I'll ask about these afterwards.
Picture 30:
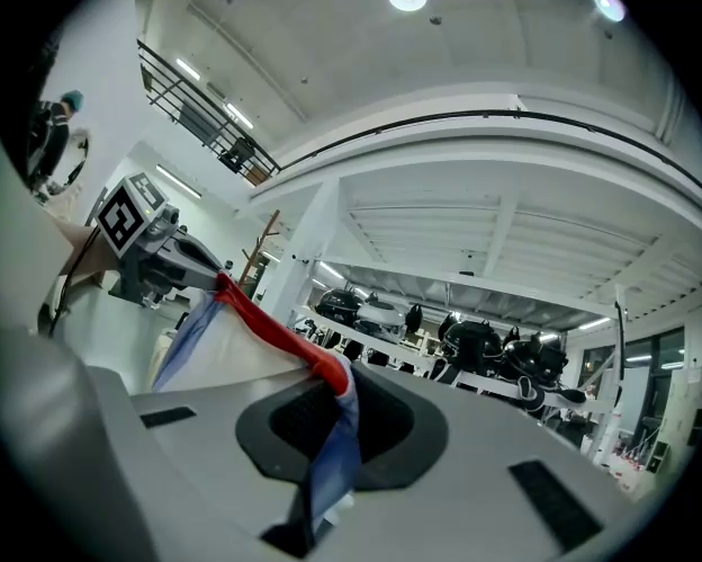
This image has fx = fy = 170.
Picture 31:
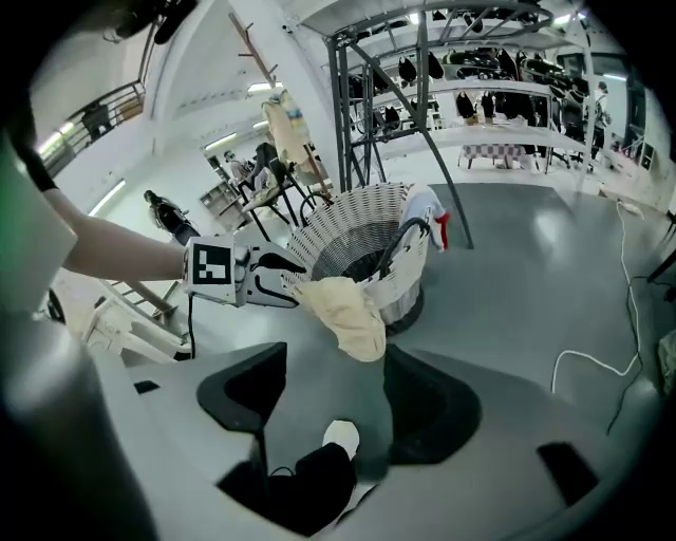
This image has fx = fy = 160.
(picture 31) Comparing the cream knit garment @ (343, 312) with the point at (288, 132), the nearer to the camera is the cream knit garment @ (343, 312).
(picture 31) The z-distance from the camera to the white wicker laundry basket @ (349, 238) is 0.62 m.
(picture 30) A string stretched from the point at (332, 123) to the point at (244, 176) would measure 2.39 m.
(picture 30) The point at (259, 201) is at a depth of 2.61 m.
